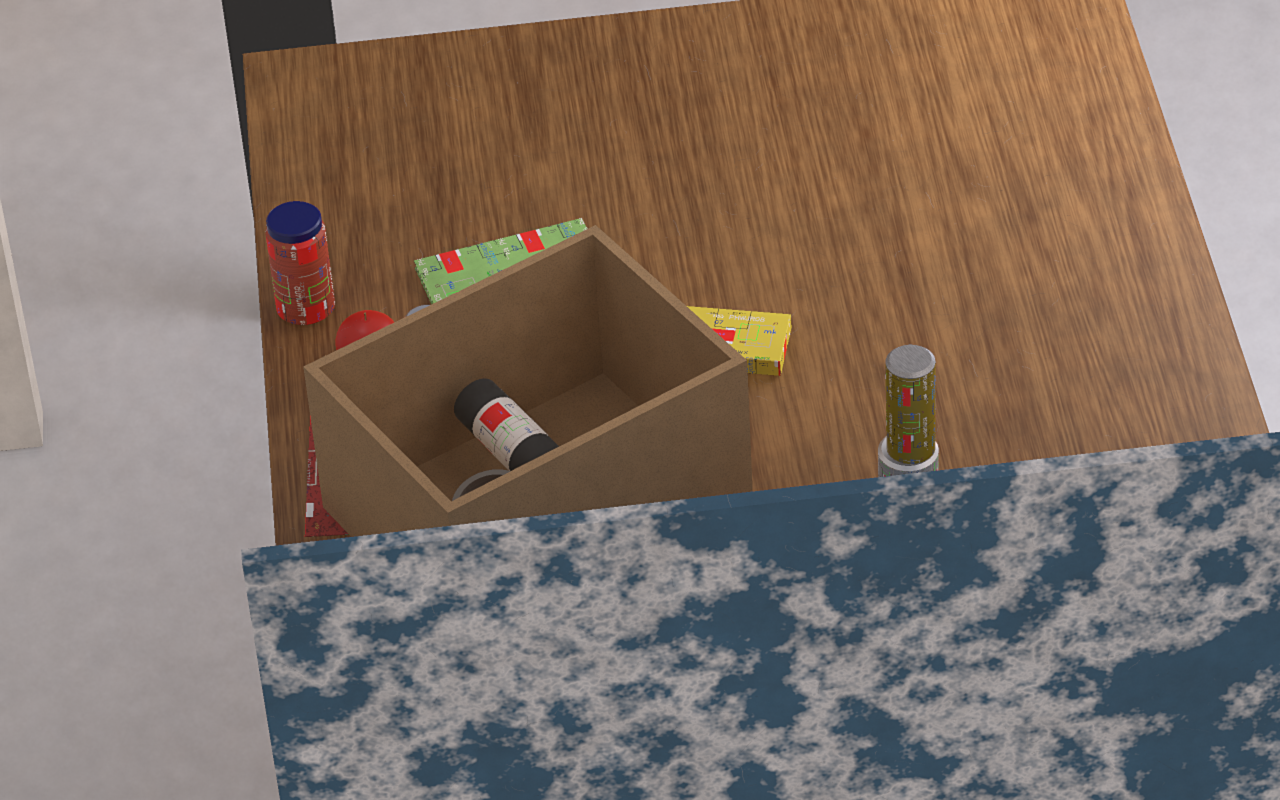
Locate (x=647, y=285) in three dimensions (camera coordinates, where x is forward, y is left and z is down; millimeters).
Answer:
(4716, -9, -131)

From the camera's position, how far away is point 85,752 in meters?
5.769

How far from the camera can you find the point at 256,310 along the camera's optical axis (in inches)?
254.03

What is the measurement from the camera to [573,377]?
4.901 metres

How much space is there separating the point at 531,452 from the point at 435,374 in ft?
0.542

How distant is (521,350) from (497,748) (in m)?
0.622

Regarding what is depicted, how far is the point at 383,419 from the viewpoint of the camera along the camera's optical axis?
474.5 cm

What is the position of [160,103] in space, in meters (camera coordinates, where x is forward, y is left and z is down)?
(6.854, 0.798, -0.494)

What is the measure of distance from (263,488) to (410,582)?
1.988m

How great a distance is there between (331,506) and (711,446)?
1.494 feet

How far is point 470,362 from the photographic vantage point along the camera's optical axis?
15.679 feet

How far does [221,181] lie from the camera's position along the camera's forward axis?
21.962ft

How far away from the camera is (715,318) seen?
4.962 metres

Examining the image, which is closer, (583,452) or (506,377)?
(583,452)

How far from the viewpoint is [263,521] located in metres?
6.098

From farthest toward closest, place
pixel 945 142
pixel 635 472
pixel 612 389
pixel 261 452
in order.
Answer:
pixel 261 452
pixel 945 142
pixel 612 389
pixel 635 472

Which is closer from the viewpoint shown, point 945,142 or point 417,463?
point 417,463
